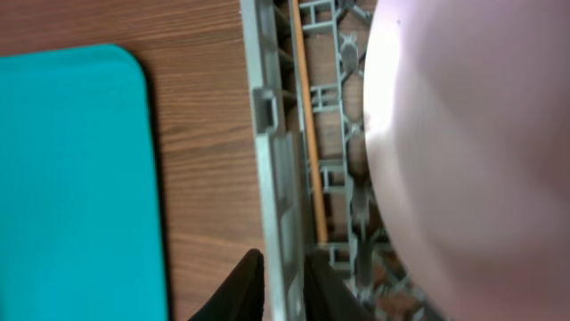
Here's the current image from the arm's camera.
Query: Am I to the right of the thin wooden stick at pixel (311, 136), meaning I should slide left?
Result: No
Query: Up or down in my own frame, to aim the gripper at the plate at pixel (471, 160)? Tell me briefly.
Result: Move down.
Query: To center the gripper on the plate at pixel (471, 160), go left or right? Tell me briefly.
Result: The answer is right.
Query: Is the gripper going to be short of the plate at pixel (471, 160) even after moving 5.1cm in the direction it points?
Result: Yes
